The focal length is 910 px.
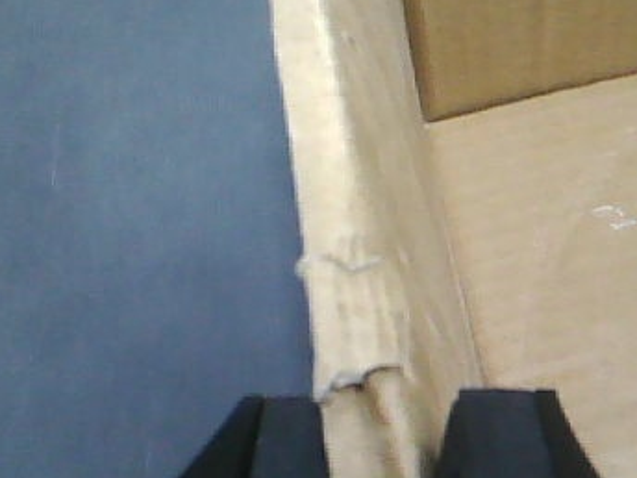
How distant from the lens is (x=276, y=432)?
0.10 metres

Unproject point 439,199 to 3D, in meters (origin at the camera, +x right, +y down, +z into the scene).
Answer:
(0.044, -0.014, 0.328)

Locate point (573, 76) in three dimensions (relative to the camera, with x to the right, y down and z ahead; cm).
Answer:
(9.5, -6.1, 33.5)

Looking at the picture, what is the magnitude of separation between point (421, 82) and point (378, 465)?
245 millimetres

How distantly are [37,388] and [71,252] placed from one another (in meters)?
0.08

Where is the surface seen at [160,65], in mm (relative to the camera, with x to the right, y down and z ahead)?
(-102, -111, 590)

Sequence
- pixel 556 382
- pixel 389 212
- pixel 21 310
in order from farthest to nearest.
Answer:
pixel 21 310
pixel 556 382
pixel 389 212

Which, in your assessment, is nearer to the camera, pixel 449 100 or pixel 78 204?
pixel 449 100

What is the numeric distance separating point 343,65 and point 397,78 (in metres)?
0.07

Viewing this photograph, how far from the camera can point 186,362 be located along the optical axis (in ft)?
1.53

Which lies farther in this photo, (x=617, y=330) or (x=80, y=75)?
(x=80, y=75)

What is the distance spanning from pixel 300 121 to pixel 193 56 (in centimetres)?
47.8

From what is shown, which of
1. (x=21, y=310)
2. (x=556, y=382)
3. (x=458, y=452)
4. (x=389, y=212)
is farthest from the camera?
(x=21, y=310)

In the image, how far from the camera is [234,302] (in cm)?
43.9

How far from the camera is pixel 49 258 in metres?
0.54

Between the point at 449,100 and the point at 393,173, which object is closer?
the point at 393,173

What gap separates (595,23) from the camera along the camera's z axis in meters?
0.31

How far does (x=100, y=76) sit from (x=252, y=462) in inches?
21.54

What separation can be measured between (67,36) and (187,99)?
142 millimetres

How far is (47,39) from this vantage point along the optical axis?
2.102ft

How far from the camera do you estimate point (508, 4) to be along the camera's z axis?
299mm

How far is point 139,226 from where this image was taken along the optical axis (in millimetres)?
528

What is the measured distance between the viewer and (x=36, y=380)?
502 mm
